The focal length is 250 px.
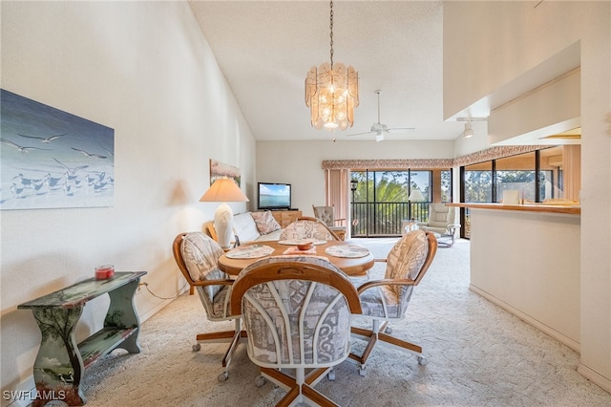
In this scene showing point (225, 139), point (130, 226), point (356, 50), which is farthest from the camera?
point (225, 139)

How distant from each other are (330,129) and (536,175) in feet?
13.9

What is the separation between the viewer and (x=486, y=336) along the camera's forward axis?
1.93 metres

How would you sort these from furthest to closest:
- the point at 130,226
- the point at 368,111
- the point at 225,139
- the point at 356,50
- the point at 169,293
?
1. the point at 368,111
2. the point at 225,139
3. the point at 356,50
4. the point at 169,293
5. the point at 130,226

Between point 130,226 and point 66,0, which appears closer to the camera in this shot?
point 66,0

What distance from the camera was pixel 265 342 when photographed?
3.53ft

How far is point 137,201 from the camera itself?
2152 millimetres

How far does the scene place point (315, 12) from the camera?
3133 millimetres

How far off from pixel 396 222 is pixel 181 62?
6.15 m

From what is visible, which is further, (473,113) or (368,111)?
(368,111)

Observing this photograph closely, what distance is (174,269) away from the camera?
276cm

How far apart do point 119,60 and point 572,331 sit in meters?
3.91

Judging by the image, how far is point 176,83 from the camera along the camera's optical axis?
9.09ft

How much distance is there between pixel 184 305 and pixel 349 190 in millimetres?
4954

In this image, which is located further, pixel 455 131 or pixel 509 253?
pixel 455 131

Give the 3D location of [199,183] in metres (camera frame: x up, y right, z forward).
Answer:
(0.26, -1.42, 3.32)

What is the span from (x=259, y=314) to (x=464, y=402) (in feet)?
3.96

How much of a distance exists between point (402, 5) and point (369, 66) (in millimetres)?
1037

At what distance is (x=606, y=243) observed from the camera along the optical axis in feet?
4.52

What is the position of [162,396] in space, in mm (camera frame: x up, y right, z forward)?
(-1070, -790, 1380)

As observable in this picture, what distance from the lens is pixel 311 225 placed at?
2637 mm

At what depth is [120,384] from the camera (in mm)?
1467

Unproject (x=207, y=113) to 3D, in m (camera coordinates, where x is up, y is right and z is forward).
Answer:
(1.31, -1.42, 3.63)
